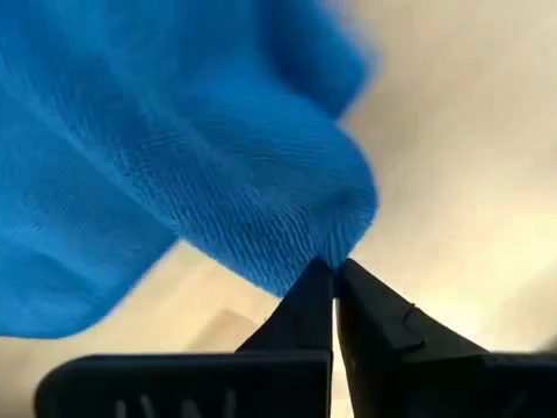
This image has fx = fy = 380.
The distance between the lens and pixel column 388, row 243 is five inches.
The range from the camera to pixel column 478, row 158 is four inches.
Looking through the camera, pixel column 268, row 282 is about five inches away.
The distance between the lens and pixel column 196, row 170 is four inches.
